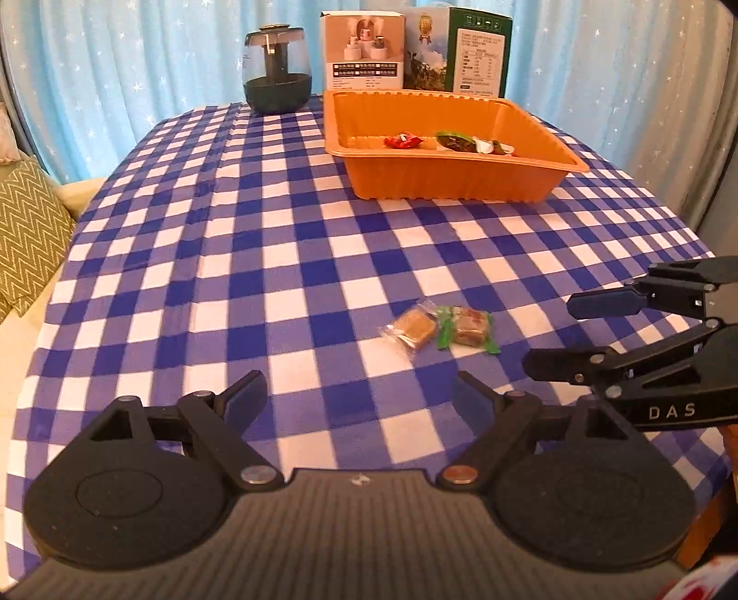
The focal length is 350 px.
Tell me the distance between the camera and the spot at (631,253). Measure in millimeters. A rough figure will do. Number only.
286
Depth of the spot at (389,66) from the viewer (millimeters)? A rough figure will do. Number only.
493
Which of the spot at (193,323) or the spot at (255,237) is the shorter distance from the camera?
spot at (193,323)
What distance separates the spot at (454,450) from the camera (millimeters)? A rough figure will do. Number only.
164
distance from the spot at (193,323) to the spot at (300,240) (millimeters)? A rough figure will do. Number only.
113
Say the depth of the spot at (300,240). Measure in millimeters. A rough figure will do. Number only.
286
What distance separates the spot at (562,459) from the camera (millimeters)? A rough figure will do. Number only.
57
